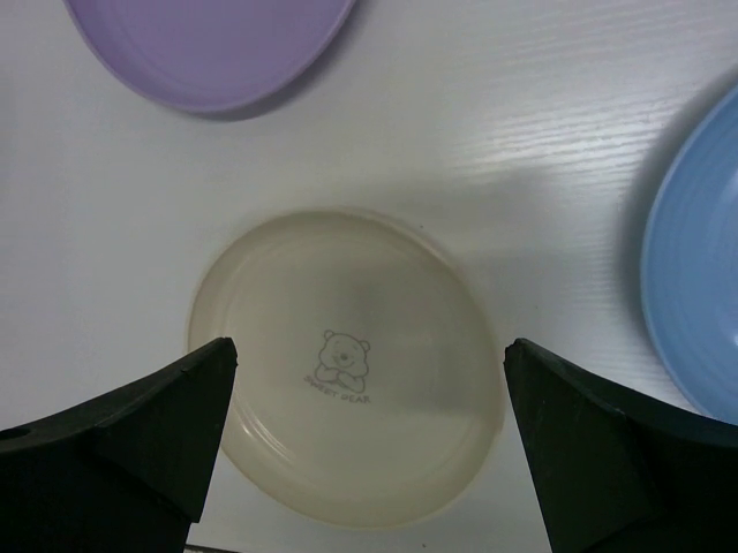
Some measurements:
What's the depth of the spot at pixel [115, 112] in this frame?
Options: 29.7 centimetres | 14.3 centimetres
29.7 centimetres
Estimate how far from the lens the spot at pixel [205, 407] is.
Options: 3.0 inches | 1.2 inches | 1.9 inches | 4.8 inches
4.8 inches
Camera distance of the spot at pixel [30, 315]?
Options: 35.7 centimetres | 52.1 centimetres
35.7 centimetres
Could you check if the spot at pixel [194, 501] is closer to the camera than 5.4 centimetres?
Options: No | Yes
No
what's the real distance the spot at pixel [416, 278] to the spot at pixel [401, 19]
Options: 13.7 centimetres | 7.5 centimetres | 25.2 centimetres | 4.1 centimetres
13.7 centimetres
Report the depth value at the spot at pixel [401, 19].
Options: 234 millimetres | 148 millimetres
234 millimetres
